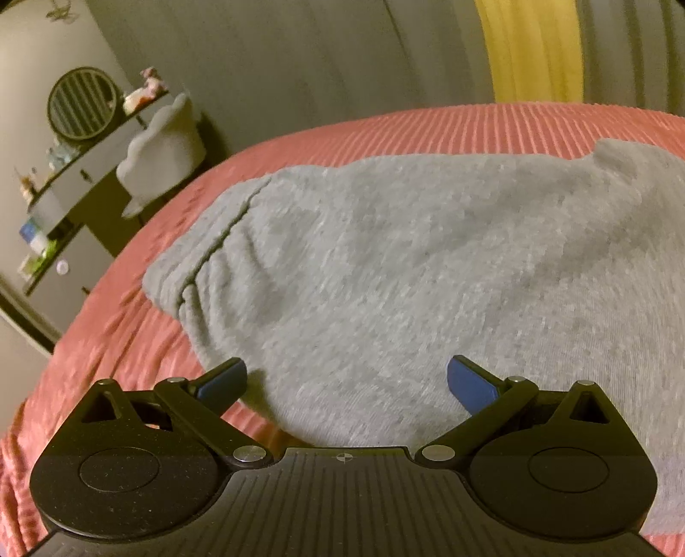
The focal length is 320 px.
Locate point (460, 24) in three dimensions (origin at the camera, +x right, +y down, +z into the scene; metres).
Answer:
(0.370, -0.821, 0.712)

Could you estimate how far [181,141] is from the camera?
1.187 m

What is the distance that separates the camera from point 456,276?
0.193m

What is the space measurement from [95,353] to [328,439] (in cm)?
32.2

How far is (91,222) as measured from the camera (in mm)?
1164

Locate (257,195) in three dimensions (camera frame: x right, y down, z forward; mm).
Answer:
(-68, -73, 248)

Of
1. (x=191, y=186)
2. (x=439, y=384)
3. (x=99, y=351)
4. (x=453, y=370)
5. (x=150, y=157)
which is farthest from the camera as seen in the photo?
(x=150, y=157)

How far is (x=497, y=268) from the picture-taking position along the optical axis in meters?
0.182

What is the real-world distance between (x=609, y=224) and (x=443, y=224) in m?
0.117

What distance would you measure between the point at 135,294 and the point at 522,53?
1.197 metres

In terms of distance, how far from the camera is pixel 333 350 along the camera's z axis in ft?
0.632

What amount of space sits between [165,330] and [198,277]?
0.098 meters

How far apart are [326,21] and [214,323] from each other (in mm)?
1143

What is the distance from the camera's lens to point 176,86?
130.6cm

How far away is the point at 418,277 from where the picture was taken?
0.671ft

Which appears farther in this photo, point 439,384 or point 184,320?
point 184,320

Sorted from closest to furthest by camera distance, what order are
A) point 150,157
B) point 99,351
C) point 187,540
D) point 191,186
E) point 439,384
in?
1. point 187,540
2. point 439,384
3. point 99,351
4. point 191,186
5. point 150,157

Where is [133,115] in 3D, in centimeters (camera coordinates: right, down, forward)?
(-109.8, -89.6, 125.5)

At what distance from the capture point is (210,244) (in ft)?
0.738

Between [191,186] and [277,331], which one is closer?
[277,331]

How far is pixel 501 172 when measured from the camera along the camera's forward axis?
19.5 centimetres

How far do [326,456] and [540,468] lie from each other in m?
0.046
